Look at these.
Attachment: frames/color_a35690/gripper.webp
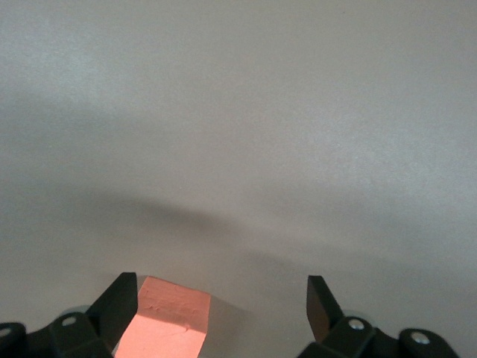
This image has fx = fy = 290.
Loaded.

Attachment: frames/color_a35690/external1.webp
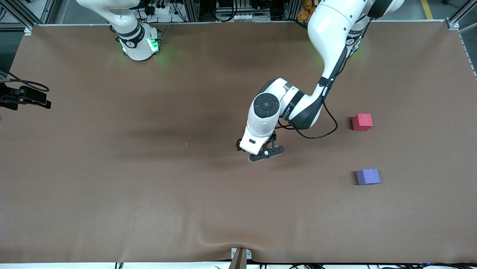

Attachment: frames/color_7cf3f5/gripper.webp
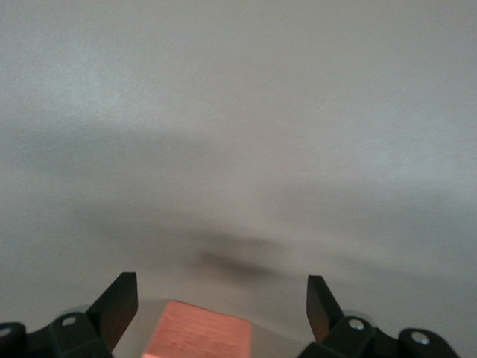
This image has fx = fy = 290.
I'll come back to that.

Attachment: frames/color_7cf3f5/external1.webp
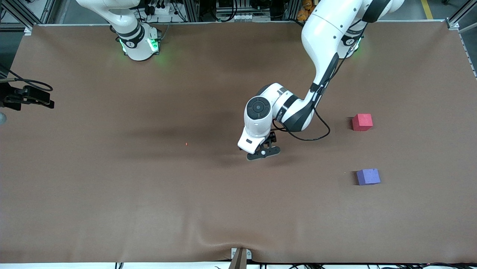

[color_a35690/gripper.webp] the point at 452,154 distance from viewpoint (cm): 26
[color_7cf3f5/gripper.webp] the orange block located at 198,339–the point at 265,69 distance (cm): 18
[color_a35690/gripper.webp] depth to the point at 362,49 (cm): 25
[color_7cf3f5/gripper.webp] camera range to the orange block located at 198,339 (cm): 19
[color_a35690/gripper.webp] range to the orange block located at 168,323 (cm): 22
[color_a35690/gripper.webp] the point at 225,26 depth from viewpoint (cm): 24
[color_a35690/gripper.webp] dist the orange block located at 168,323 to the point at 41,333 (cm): 12
